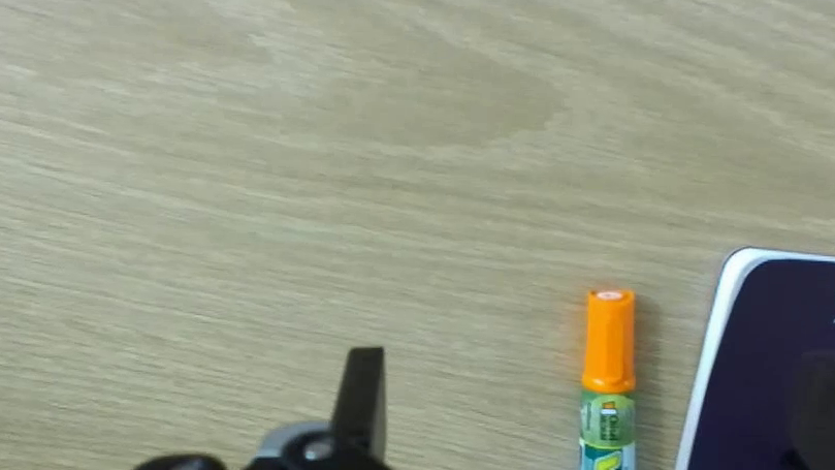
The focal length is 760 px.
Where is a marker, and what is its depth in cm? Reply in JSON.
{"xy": [607, 453], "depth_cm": 28.1}
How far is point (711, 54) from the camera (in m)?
0.263
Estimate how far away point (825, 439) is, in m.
0.148
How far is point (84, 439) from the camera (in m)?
0.291
